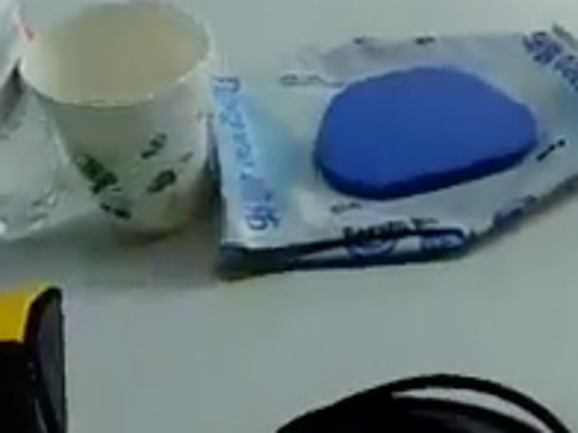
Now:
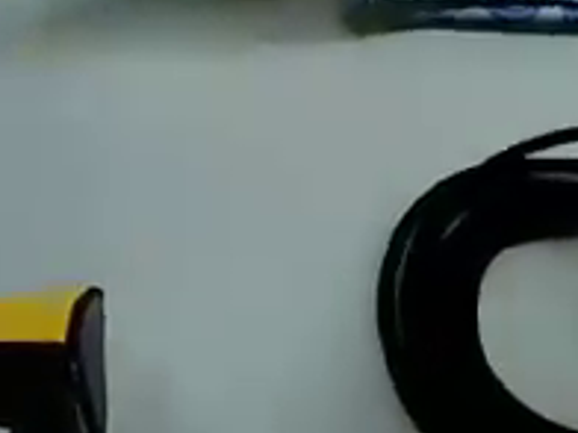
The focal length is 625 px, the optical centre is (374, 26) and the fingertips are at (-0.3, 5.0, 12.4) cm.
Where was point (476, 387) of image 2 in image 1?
out of view
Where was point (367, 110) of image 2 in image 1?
[230, 356]
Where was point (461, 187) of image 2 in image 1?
[308, 427]
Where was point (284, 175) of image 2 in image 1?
[158, 416]
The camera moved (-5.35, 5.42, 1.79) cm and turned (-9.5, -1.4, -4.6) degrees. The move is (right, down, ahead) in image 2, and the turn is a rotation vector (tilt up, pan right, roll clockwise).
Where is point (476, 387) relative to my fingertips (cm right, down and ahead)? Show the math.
Match in image 1: out of view, so can't triangulate
Depth ≈ 13.2 cm
Right of the camera ≈ 2.5 cm
Down from the camera ≈ 8.7 cm
Offset = (right, down, depth) - fingertips = (2.5, 8.7, 13.2) - (-0.3, 5.0, 12.4) = (2.8, 3.7, 0.8) cm
Between the fingers? no
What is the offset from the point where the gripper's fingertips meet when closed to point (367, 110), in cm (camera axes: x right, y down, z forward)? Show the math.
Match in image 1: (230, 356)
Lens distortion: too large to triangulate
Depth ≈ 20.3 cm
Right of the camera = (x - centre x) * depth / focal length = (367 - 374) * 20.3 / 625 = -0.2 cm
Down from the camera = (y - centre y) * depth / focal length = (110 - 26) * 20.3 / 625 = 2.7 cm
Offset = (right, down, depth) - fingertips = (-0.2, 2.7, 20.3) - (-0.3, 5.0, 12.4) = (0.1, -2.3, 7.9) cm
Between the fingers? no
